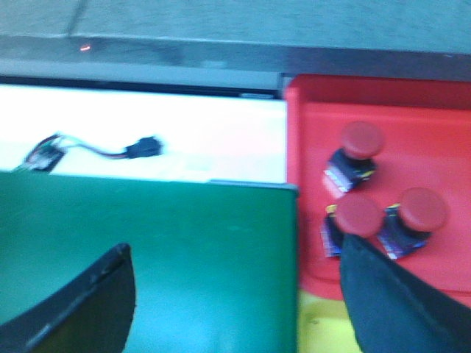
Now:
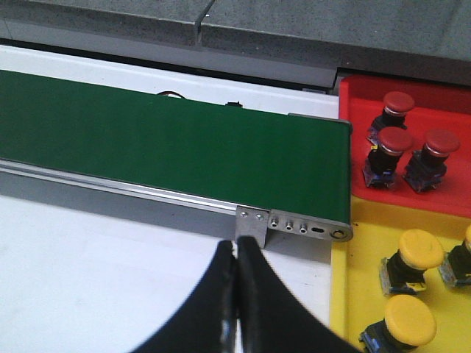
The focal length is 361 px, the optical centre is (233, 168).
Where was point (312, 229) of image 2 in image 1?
out of view
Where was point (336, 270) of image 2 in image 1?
out of view
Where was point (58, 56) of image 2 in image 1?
out of view
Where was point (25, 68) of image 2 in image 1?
out of view
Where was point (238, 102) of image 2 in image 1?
[153, 137]
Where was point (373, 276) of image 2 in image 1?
out of view
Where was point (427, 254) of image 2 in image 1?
out of view
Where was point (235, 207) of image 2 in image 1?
out of view
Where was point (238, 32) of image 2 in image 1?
[133, 41]
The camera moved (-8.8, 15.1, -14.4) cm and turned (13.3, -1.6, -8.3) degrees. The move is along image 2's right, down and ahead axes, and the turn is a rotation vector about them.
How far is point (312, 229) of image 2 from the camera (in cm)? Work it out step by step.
Same point in image 1: out of view, so can't triangulate
Estimated depth ≈ 35.5 cm
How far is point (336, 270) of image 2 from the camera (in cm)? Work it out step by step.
Same point in image 1: out of view, so can't triangulate
Estimated depth ≈ 36.0 cm
